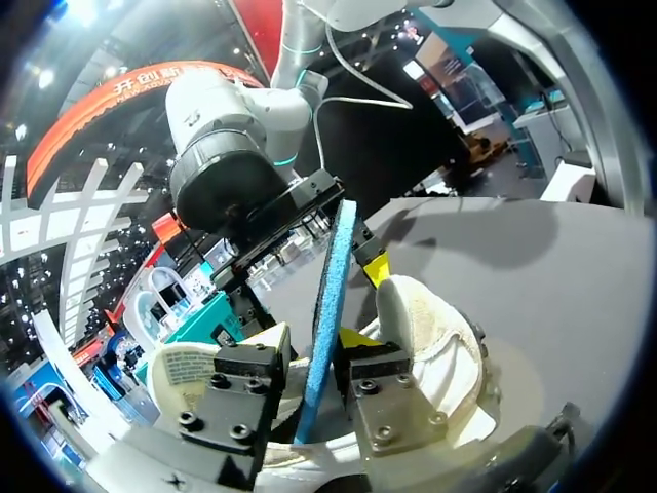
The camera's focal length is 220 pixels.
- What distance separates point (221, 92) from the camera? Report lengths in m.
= 0.179
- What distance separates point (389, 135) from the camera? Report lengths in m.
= 2.029
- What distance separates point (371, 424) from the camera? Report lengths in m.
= 0.050
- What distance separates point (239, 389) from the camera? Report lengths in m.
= 0.066
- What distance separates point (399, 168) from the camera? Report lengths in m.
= 2.133
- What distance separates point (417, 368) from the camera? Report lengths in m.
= 0.071
